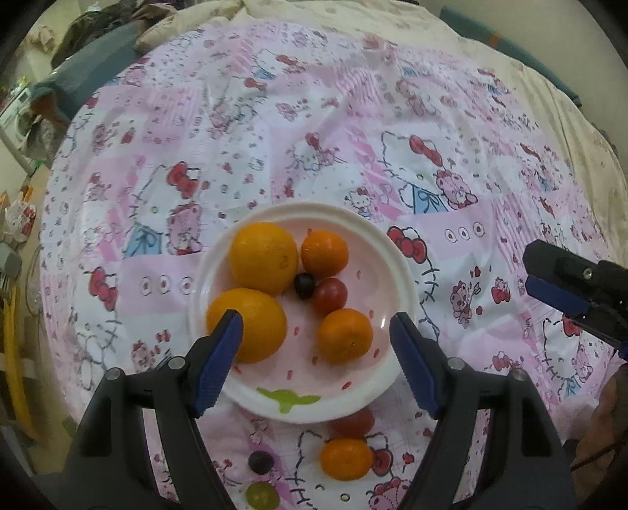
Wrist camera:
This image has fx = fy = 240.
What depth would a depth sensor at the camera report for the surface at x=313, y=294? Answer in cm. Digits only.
20.6
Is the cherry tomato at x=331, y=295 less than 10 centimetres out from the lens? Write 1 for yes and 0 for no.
0
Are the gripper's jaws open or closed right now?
The gripper's jaws are open.
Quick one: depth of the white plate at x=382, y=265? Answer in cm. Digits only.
22.1
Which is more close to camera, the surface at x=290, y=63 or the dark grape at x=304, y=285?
dark grape at x=304, y=285
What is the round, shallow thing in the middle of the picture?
It is a plate with a white rim and a pink inside.
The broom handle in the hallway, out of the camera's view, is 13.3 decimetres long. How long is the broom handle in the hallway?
The broom handle is 13.3 decimetres long.
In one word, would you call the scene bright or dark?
Bright
